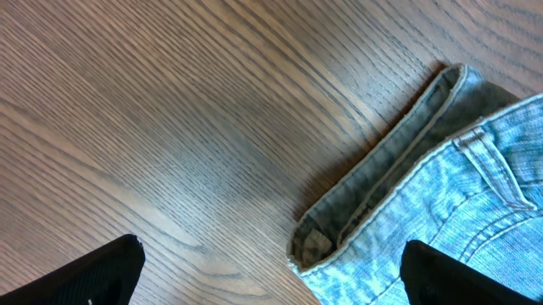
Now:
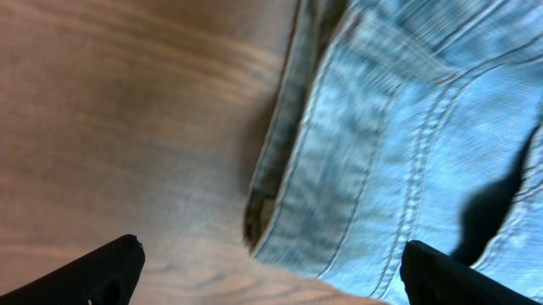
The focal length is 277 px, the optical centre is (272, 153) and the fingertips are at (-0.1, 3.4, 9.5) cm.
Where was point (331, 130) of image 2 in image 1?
[414, 204]
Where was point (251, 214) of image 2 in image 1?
[298, 236]
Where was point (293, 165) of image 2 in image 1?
[373, 218]
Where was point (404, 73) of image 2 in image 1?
[486, 186]
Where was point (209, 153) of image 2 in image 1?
[286, 171]
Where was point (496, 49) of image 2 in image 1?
out of view
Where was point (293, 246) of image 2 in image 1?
[341, 282]
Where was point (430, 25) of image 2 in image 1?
[529, 166]
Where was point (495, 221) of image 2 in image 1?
out of view
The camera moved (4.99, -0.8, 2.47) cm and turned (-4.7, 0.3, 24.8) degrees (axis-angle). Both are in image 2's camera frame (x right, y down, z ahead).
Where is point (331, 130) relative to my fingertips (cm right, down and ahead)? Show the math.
Match in image 1: (414, 204)
Lens distortion: small
Corrected for the turn = (414, 204) rotated by (4.7, -0.3, -24.8) degrees = (415, 118)
Disparity in x = 415 - 331 = 84 px
Pixels from centre = 415 - 272 = 143 px
Depth = (focal length * move right - pixels from centre * move ahead) / disparity = (277 * 4.99 - 143 * 2.47) / 84 = (1382.23 - 353.21) / 84 = 1029.02 / 84 = 12.3 cm
Right of the camera = (x - centre x) * depth / focal length = (331 - 272) * 12.3 / 277 = 2.6 cm
Down from the camera = (y - centre y) * depth / focal length = (130 - 153) * 12.3 / 277 = -1.0 cm
From the fingertips = (right, down, depth) - fingertips = (2.6, -1.0, 12.3) - (-0.1, 3.4, 9.5) = (2.7, -4.4, 2.8) cm
Is that point where the fingertips would close? no
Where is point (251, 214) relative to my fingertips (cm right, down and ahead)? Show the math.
Match in image 1: (298, 236)
Lens distortion: small
Corrected for the turn = (298, 236) rotated by (4.7, -0.3, -24.8) degrees = (323, 195)
Disparity in x = 323 - 251 = 72 px
Pixels from centre = 323 - 272 = 51 px
Depth = (focal length * move right - pixels from centre * move ahead) / disparity = (277 * 4.99 - 51 * 2.47) / 72 = (1382.23 - 125.97) / 72 = 1256.26 / 72 = 17.4 cm
Right of the camera = (x - centre x) * depth / focal length = (251 - 272) * 17.4 / 277 = -1.3 cm
Down from the camera = (y - centre y) * depth / focal length = (214 - 153) * 17.4 / 277 = 3.8 cm
From the fingertips = (right, down, depth) - fingertips = (-1.3, 3.8, 17.4) - (-0.1, 3.4, 9.5) = (-1.2, 0.4, 7.9) cm
Is that point where the fingertips would close? no
